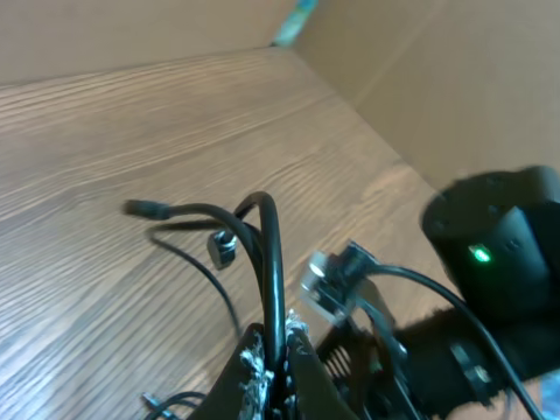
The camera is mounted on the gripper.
Range to the plain tan panel located at (468, 82)? Give it in cm.
about 72.4 centimetres
How far off is the plain tan panel located at (468, 82) from the table located at (49, 153)? Give it in cm.
about 71.3 centimetres
At what distance from the camera does the table located at (49, 153) appear? Give it in cm.
about 40.4 centimetres
Give me the direct distance from the surface at (126, 228) to the surface at (548, 169). Give it in cm.
about 36.7 centimetres
In this picture, how far from the camera is the surface at (126, 228)? Give it in cm.
about 40.0 centimetres
